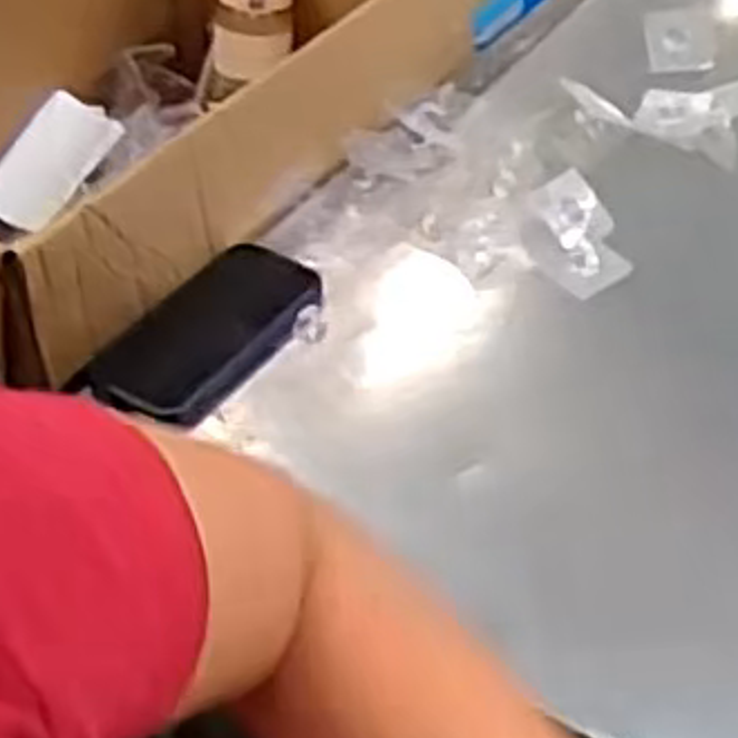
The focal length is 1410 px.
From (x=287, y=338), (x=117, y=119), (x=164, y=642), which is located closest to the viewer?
(x=164, y=642)

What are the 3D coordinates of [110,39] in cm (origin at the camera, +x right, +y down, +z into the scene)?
(-25.3, -32.4, 136.9)

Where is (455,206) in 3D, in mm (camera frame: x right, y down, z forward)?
(65, -124, 1069)

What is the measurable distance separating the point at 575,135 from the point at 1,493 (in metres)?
0.905

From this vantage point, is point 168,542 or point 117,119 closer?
point 168,542

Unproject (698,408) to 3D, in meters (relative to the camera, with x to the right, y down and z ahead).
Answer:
(0.274, 0.032, 1.178)

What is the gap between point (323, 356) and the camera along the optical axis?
0.975 meters

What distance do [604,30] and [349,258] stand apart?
1.147 ft

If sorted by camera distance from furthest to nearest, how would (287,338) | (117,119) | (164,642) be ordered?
1. (117,119)
2. (287,338)
3. (164,642)

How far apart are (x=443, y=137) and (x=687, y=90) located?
0.214m

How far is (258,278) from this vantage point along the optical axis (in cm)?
99.8

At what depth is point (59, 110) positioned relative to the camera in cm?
135.0

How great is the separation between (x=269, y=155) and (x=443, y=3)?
0.217 m

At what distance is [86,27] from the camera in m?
1.368

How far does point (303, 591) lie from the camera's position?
1.394ft

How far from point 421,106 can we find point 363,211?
4.79 inches

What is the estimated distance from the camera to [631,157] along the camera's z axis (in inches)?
45.97

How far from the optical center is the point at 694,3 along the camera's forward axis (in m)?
1.253

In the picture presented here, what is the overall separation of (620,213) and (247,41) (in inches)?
15.57

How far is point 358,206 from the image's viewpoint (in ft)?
3.477

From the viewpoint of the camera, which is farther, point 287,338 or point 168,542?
point 287,338

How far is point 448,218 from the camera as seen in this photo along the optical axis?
1.064 meters
